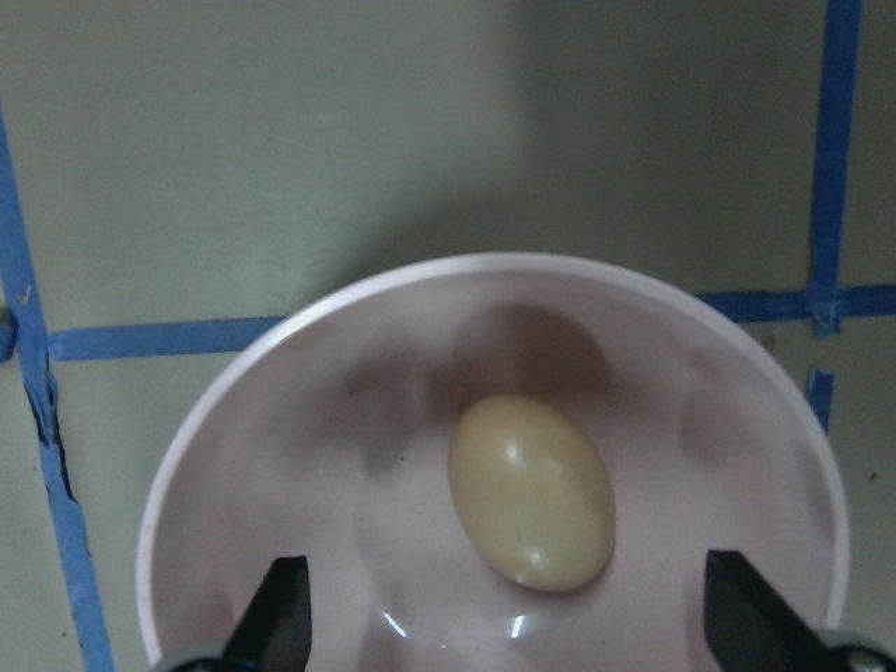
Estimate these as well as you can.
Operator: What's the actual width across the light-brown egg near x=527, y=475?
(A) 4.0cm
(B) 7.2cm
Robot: A
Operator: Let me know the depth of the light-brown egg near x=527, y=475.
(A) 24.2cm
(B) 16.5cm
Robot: B
